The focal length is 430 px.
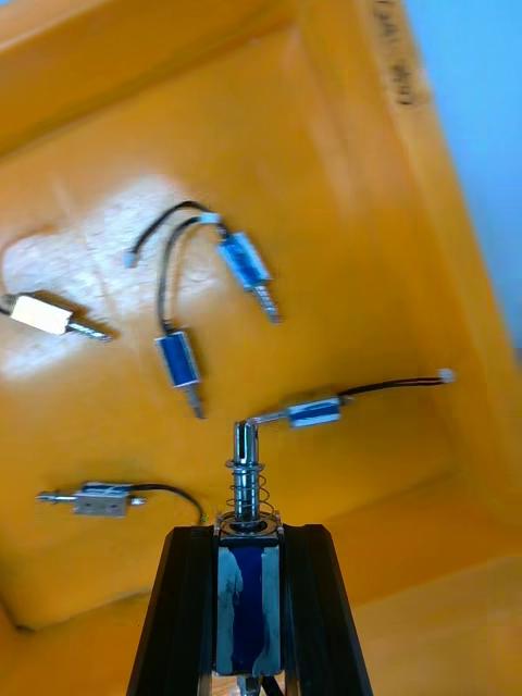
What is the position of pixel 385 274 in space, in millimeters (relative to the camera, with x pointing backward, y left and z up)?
(-237, -75, 35)

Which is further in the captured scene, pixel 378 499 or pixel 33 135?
pixel 378 499

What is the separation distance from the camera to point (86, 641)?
256mm

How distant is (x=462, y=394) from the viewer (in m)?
0.213

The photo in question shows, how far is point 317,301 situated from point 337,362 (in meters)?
0.037

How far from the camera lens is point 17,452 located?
0.256 meters

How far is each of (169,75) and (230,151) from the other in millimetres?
49

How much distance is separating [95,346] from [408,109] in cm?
19.4

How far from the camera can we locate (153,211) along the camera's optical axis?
23.2cm

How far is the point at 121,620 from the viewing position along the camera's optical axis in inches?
10.25

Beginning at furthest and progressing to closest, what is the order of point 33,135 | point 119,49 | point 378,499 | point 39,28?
point 378,499 > point 33,135 > point 119,49 > point 39,28

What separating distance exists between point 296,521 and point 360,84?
238 mm

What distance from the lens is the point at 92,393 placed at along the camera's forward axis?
0.250 meters

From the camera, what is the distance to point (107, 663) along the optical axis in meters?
0.233

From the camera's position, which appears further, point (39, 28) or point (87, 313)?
point (87, 313)

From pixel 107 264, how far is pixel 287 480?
0.540ft

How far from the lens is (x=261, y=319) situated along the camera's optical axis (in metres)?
0.242

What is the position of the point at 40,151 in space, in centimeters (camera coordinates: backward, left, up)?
(-22.8, 11.3, 10.0)

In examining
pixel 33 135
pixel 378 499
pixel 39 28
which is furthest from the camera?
pixel 378 499

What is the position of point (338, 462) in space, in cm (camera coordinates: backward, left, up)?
(-25.7, -5.3, -7.5)

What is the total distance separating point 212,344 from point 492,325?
0.459ft

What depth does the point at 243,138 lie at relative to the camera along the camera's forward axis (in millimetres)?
226
